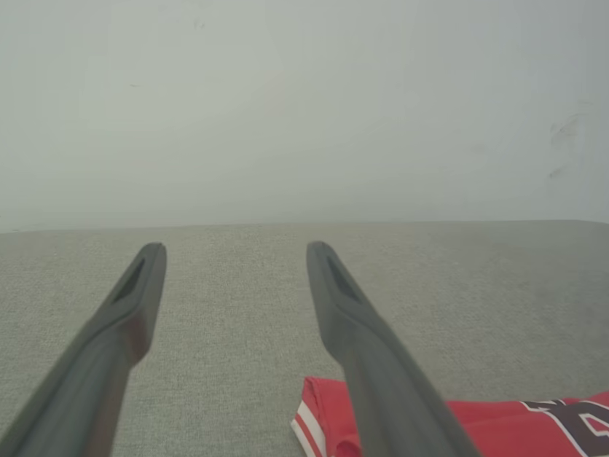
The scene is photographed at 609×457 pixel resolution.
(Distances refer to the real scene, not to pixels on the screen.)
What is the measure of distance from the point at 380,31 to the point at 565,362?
1.742 ft

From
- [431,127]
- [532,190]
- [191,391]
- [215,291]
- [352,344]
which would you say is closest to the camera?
[352,344]

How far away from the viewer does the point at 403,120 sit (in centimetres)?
69.1

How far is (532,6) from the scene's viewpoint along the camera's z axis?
2.165 feet

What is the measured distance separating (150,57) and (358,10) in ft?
1.112

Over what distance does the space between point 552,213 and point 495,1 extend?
0.487 meters

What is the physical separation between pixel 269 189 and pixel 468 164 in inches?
16.00

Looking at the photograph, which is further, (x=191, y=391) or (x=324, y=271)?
(x=191, y=391)

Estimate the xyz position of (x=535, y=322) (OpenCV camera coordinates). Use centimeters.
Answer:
(20.6, 8.4, 34.9)

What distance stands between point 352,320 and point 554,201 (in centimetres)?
96.8

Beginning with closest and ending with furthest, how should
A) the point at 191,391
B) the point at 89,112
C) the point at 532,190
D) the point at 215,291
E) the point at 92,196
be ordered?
the point at 191,391
the point at 215,291
the point at 89,112
the point at 92,196
the point at 532,190

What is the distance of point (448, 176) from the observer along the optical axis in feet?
2.531

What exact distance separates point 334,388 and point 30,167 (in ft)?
2.053

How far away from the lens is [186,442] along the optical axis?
0.206 meters

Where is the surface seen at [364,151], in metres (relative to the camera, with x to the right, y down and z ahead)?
(0.111, -0.145, 0.697)

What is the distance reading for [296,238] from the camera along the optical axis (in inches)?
17.90

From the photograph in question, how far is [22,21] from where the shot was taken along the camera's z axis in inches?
18.17

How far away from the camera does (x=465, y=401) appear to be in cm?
26.2

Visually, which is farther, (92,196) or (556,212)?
(556,212)

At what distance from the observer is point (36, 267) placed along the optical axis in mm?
341

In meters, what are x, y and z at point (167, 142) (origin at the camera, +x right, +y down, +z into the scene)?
(-0.236, -0.150, 0.593)

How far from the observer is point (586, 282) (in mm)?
428

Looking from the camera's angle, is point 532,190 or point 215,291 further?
point 532,190
